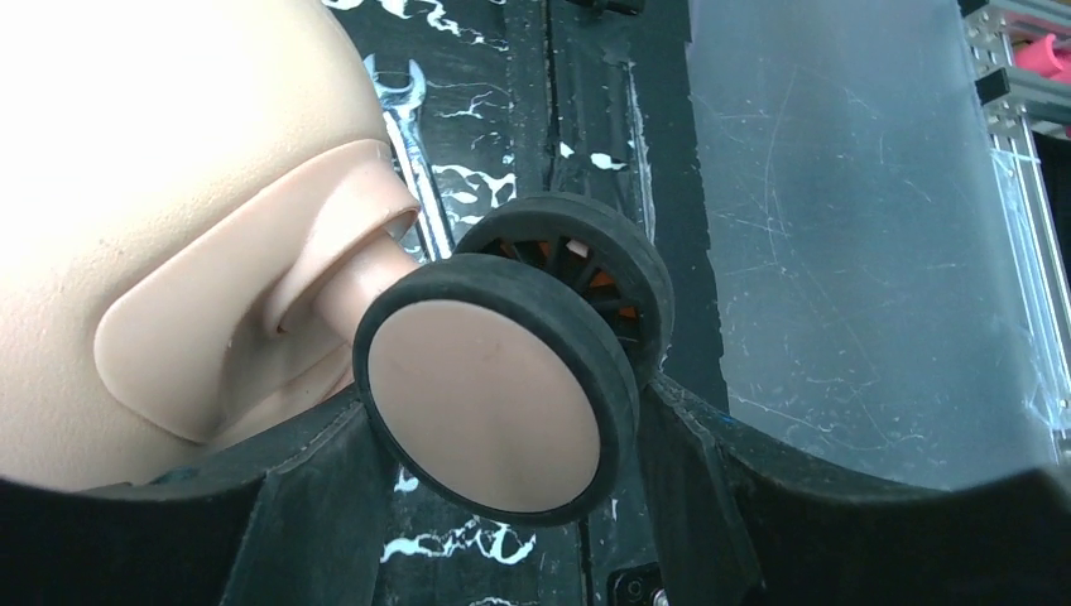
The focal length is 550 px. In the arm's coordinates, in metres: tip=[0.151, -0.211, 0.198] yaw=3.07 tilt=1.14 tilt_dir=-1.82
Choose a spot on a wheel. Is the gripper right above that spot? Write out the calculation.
Wheel: pixel (493, 371)
Going straight down, the gripper lands at: (516, 373)
Error right in the image ≈ -0.022 m
Error up in the image ≈ -0.006 m
Image right, in the arm's axes = (cos(yaw), sin(yaw)) = (cos(3.07), sin(3.07)) = (-0.997, 0.072)
Image up, in the arm's axes = (-sin(yaw), cos(yaw)) = (-0.072, -0.997)
Move = error right * image right + error up * image up = -0.022 * (-0.997, 0.072) + (-0.006) * (-0.072, -0.997) = (0.022, 0.004) m
Target = tip + move = (0.151, -0.211) + (0.022, 0.004) = (0.173, -0.207) m
Distance to move = sqrt(0.022^2 + 0.004^2) = 0.022 m
Lined up (within 0.02 m)? 0.022 >= 0.02, so no
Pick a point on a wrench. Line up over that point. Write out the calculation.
Wrench: pixel (399, 100)
Going straight down, the gripper lands at: (516, 373)
Error right in the image ≈ -0.015 m
Error up in the image ≈ 0.191 m
Image right, in the arm's axes = (cos(yaw), sin(yaw)) = (cos(3.07), sin(3.07)) = (-0.997, 0.072)
Image up, in the arm's axes = (-sin(yaw), cos(yaw)) = (-0.072, -0.997)
Move = error right * image right + error up * image up = -0.015 * (-0.997, 0.072) + 0.191 * (-0.072, -0.997) = (0.001, -0.192) m
Target = tip + move = (0.151, -0.211) + (0.001, -0.192) = (0.152, -0.403) m
Distance to move = sqrt(0.001^2 + (-0.192)^2) = 0.192 m
Lined up before the move (within 0.02 m)? 0.192 >= 0.02, so no
